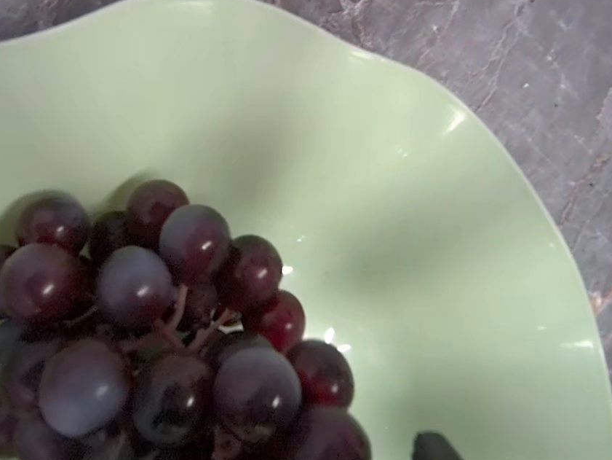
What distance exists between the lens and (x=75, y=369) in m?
0.099

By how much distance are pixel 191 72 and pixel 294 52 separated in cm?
2.8

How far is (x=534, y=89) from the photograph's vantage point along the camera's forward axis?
0.751 feet

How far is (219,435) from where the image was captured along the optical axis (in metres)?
0.105

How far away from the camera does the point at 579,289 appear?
14.7cm

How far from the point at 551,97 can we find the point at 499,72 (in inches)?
1.15

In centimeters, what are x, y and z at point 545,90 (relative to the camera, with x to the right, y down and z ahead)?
(10.8, -6.1, 23.1)

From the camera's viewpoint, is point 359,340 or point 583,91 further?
point 583,91

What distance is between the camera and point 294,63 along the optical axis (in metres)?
0.126

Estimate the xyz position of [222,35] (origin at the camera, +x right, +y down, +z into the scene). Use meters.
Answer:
(-0.022, -0.047, 0.123)

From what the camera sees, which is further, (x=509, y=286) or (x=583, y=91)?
(x=583, y=91)

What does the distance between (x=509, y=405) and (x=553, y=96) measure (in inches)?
5.42

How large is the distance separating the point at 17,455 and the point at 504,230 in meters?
0.135

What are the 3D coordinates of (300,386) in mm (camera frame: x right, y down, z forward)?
(-2, 31, 109)

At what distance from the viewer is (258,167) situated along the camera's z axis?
0.150 metres

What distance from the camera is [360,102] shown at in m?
0.131

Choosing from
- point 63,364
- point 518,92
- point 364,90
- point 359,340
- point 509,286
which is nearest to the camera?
point 63,364

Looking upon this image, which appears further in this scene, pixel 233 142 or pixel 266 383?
pixel 233 142

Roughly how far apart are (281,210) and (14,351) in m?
0.085

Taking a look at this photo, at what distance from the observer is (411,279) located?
16.8cm

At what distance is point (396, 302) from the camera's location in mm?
175

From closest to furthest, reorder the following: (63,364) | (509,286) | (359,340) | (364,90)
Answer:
(63,364)
(364,90)
(509,286)
(359,340)
